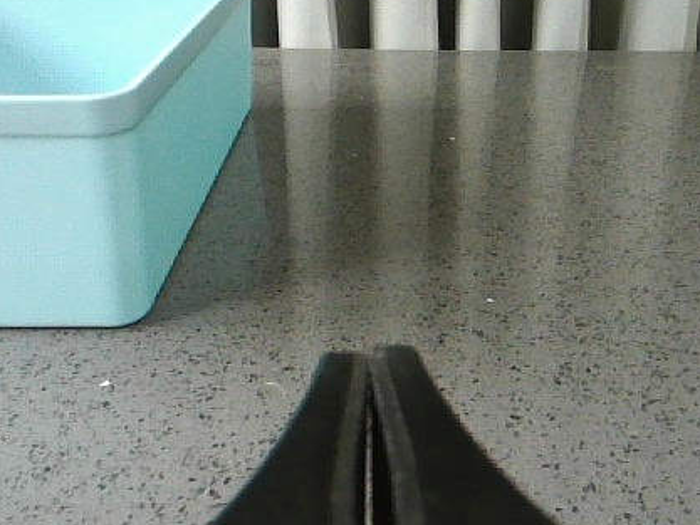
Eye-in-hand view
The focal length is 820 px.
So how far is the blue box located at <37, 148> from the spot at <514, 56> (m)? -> Approximately 0.500 m
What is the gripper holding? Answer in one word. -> Nothing
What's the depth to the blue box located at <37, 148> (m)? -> Approximately 0.315 m
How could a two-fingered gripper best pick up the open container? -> Pinch one wall at the rim
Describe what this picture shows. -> A light blue, open-topped container sits at the left on a shiny, speckled grey surface, with dark gripper fingers at the bottom and white vertical shapes along the back.
